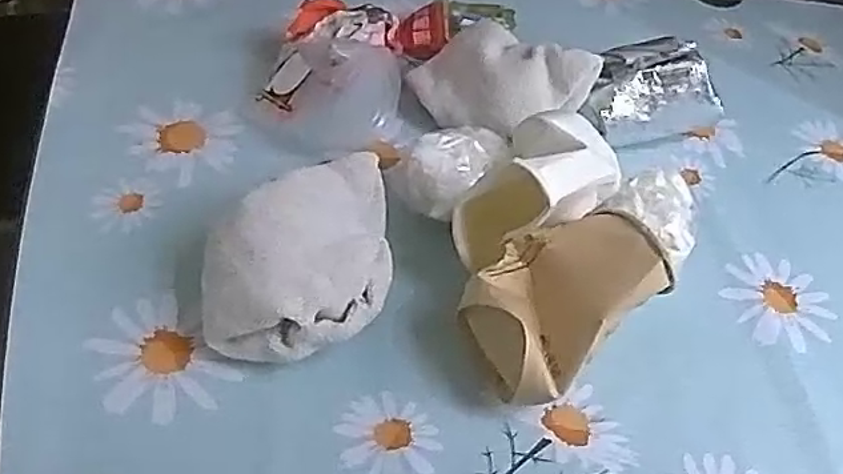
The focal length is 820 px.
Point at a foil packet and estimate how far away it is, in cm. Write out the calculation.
Location: (653, 93)
Opposite edges: (630, 44), (663, 141)
Size in pixels = sqrt((663 - 630)^2 + (141 - 44)^2) = 102 px
Real size ≈ 5.8 cm
Depth = focal length * real size / size in pixels = 820 * 5.8 / 102 = 46.6 cm
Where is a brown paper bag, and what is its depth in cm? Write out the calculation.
Location: (563, 285)
Opposite edges: (488, 364), (631, 221)
Size in pixels = sqrt((631 - 488)^2 + (364 - 221)^2) = 202 px
Real size ≈ 8.2 cm
Depth = focal length * real size / size in pixels = 820 * 8.2 / 202 = 33.3 cm
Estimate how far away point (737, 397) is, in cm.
37.3
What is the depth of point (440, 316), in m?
0.37
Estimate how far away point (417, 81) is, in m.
0.44
